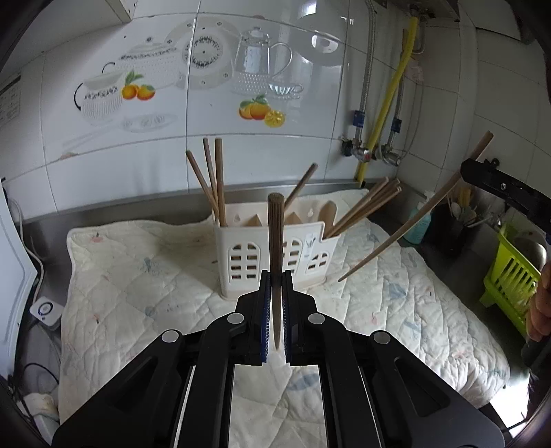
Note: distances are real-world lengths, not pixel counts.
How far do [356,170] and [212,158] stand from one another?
1.302 ft

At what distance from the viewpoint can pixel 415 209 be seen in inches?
20.65

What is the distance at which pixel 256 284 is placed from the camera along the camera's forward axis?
1.050 ft

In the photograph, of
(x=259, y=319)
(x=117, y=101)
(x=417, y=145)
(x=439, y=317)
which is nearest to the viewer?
(x=259, y=319)

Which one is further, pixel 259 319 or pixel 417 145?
pixel 417 145

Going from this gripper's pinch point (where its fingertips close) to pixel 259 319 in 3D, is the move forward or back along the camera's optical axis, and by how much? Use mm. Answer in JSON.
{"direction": "back", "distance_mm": 50}

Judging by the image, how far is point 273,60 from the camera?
0.325 meters

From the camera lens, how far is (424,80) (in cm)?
44.1

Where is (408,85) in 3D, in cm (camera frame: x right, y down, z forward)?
(41.3, -43.1, 47.1)

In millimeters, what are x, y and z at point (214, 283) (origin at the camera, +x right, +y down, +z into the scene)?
(-110, 106, 348)

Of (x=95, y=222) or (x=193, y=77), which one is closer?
(x=193, y=77)

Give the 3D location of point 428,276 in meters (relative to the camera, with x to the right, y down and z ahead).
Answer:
(0.364, 0.131, 0.407)

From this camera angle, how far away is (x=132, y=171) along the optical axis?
329mm

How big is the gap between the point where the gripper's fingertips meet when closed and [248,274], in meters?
0.185

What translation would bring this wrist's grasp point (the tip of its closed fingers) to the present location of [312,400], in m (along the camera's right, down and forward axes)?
(0.044, 0.188, 0.064)

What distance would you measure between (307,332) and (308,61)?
1.553 ft

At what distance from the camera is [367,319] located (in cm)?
31.0

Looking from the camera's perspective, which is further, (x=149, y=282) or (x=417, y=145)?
(x=417, y=145)

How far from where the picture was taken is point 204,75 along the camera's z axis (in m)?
0.295

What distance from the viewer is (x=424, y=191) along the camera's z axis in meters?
0.563

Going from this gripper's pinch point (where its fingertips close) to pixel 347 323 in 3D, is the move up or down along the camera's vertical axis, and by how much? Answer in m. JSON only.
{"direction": "down", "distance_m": 0.129}

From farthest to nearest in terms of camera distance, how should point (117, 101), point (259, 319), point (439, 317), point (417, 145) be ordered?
point (417, 145), point (439, 317), point (117, 101), point (259, 319)

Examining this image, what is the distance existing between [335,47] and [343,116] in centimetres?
17.8

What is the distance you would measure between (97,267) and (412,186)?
2.942 feet

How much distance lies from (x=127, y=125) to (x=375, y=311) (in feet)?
1.824

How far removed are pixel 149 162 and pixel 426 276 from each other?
2.129 feet

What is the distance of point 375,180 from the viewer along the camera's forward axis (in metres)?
0.596
